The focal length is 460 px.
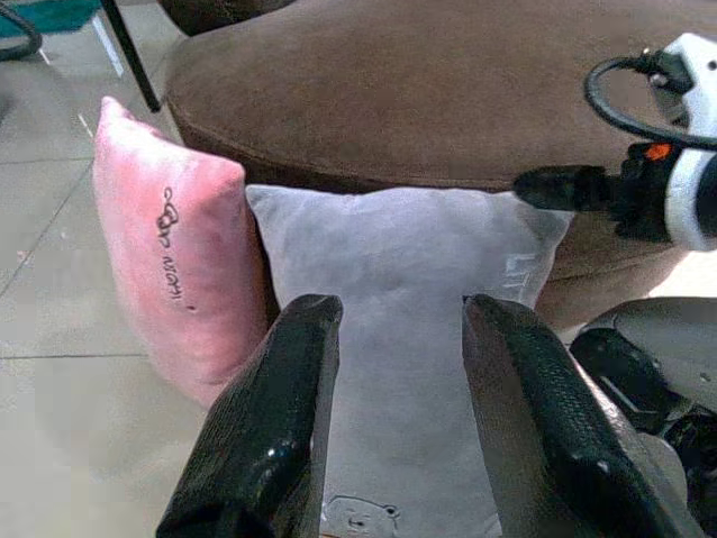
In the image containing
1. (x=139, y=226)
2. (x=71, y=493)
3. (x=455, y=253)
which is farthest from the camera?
(x=71, y=493)

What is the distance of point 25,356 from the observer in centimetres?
72.7

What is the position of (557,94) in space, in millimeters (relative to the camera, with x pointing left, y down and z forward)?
(-169, -147, 382)

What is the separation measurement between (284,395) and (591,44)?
0.48m

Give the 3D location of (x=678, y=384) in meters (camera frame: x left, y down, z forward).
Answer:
(-0.224, 0.081, 0.315)

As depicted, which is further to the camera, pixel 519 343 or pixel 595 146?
pixel 595 146

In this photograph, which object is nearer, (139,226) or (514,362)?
(514,362)

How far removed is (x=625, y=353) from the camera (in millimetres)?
340

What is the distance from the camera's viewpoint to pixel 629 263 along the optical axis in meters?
0.48

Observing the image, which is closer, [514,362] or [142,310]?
[514,362]

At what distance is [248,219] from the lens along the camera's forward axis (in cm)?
43.5

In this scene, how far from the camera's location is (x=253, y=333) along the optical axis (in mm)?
524

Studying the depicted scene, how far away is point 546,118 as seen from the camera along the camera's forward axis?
37.3 cm

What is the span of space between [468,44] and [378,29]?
0.09 metres

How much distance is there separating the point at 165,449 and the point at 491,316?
0.64 m

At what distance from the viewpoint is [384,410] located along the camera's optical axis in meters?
0.39

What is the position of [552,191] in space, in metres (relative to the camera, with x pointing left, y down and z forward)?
(-0.137, -0.055, 0.319)

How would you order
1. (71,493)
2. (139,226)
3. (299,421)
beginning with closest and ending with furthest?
(299,421), (139,226), (71,493)

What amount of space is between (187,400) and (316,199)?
1.406 ft

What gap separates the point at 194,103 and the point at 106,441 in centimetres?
46.6

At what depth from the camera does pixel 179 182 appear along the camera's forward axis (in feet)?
1.35

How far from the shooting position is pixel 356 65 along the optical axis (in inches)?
16.55

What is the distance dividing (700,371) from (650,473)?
0.32 metres
